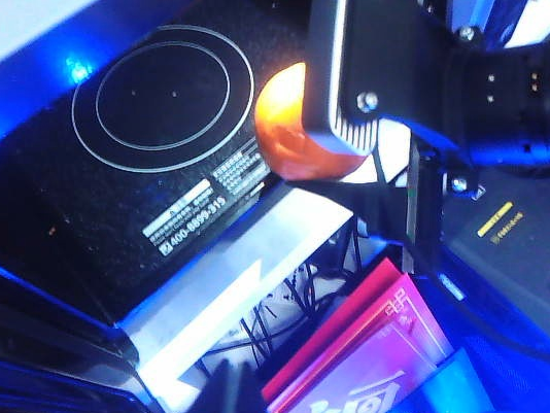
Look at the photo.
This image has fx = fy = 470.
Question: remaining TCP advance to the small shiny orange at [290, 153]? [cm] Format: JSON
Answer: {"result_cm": 17.4}

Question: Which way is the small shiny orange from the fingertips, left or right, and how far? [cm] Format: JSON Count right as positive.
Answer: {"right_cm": 1.3}

